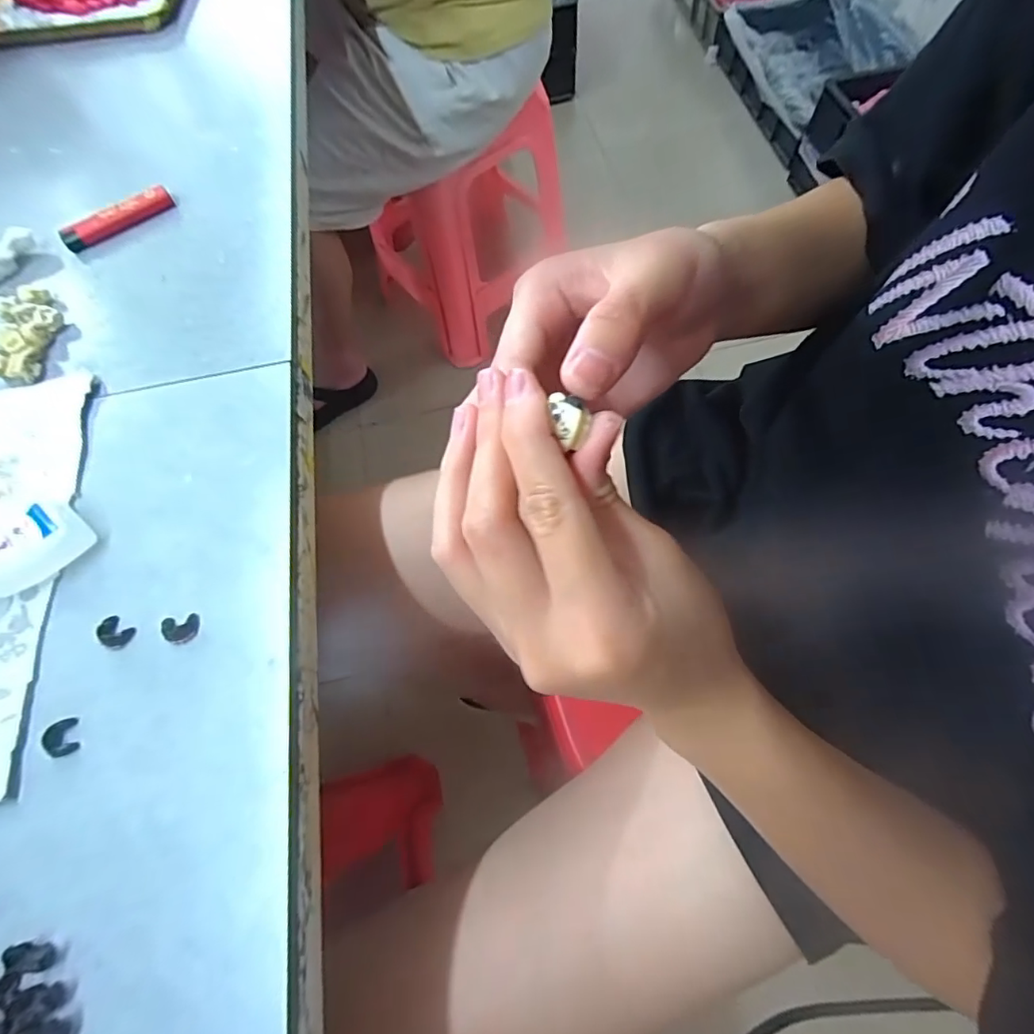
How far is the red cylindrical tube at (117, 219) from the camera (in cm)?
38.0
